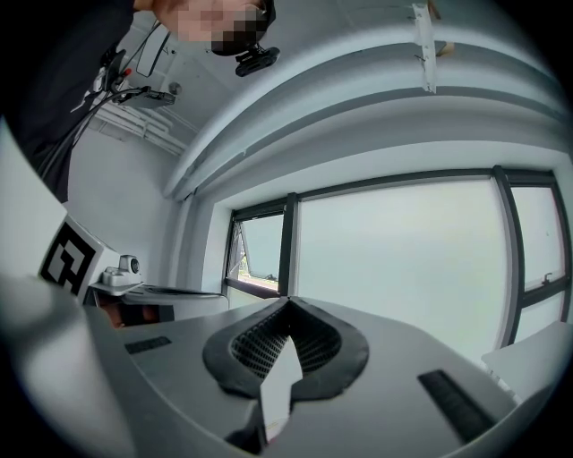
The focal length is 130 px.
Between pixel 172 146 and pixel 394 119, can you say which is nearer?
pixel 394 119

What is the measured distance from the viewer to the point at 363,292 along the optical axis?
680 mm

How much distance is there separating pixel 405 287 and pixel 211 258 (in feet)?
5.433

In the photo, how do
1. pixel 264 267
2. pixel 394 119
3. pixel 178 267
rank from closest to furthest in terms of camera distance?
1. pixel 394 119
2. pixel 264 267
3. pixel 178 267

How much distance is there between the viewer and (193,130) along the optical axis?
1.679 metres

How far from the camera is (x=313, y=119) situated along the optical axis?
64.4cm

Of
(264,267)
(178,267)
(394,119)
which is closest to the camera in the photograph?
(394,119)

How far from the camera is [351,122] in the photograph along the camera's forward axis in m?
0.607

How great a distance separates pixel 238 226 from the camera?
4.926ft

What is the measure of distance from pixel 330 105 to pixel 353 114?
0.151m

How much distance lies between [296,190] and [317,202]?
0.185m

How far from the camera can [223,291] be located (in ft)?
4.581

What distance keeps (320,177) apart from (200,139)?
88.4 centimetres

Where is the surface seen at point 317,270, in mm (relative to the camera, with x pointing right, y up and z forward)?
(200, -292, 875)

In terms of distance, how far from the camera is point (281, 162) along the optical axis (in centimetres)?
87.2

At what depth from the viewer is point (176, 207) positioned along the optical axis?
1.772m

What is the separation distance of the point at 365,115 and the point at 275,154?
64.3 centimetres

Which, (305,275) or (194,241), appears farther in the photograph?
(194,241)

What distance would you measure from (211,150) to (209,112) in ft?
3.886

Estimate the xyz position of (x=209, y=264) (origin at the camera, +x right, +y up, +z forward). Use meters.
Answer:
(-0.850, -0.401, 1.318)

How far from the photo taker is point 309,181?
2.886 feet

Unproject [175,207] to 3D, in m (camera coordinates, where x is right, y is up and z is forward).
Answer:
(-1.758, 0.319, 1.765)

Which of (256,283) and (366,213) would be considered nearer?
(366,213)
